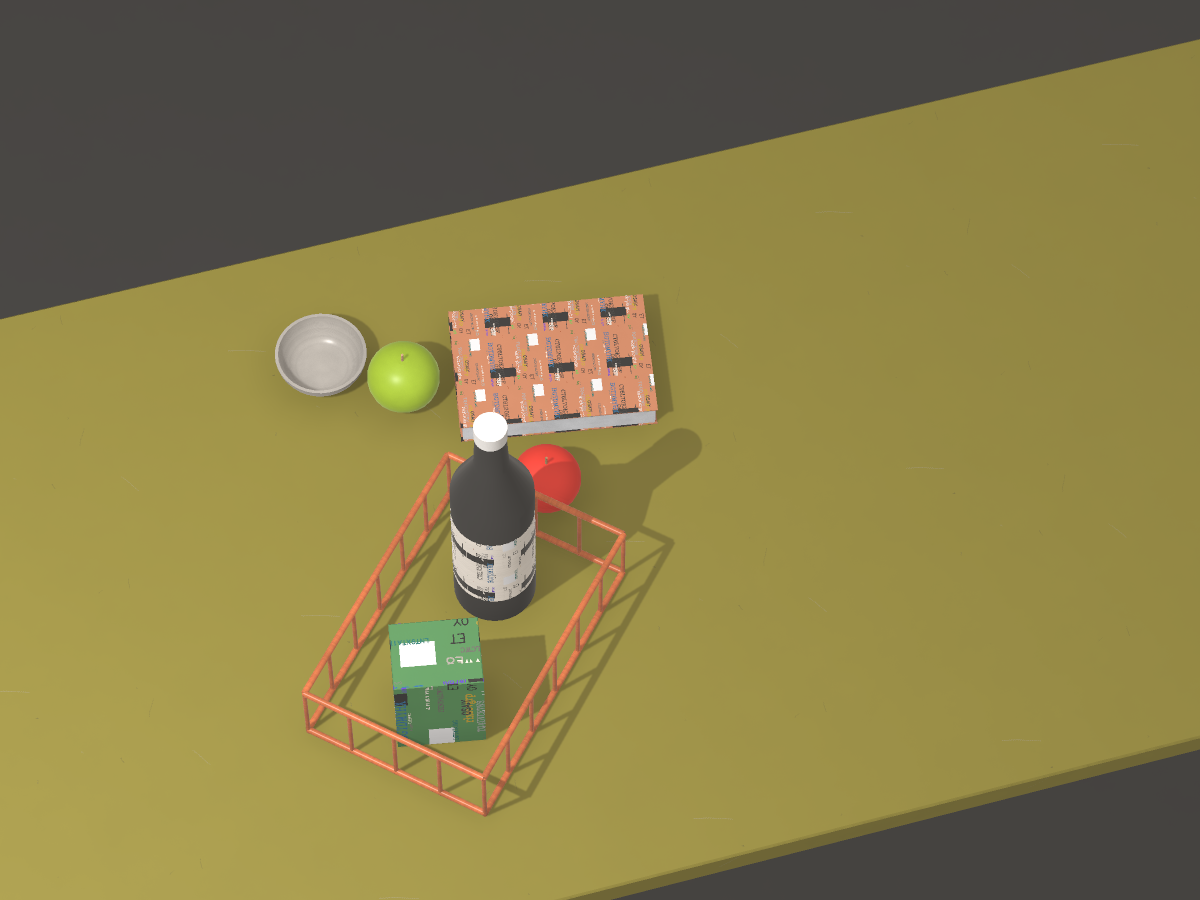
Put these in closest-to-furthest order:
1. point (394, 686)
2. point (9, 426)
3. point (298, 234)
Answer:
point (394, 686) → point (9, 426) → point (298, 234)

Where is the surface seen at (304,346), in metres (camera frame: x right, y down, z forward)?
(-0.281, -0.098, 4.373)

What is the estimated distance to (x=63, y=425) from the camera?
14.229 feet

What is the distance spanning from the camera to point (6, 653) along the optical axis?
4.222m

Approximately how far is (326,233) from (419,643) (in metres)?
1.171

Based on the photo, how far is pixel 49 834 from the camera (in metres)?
4.136

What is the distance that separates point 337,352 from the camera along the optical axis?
4372 mm

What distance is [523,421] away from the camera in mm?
4311

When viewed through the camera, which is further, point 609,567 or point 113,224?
point 113,224

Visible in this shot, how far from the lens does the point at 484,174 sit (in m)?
5.218

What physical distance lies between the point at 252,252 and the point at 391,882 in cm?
123.2

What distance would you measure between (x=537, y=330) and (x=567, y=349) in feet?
0.115

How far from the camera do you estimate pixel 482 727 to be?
13.647 feet

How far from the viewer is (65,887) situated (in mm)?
4111

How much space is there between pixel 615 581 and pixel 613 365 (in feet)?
0.720

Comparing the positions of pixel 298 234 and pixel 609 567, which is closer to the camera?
pixel 609 567

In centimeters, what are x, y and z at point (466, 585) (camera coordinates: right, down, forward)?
(-12.2, 12.4, 419.8)
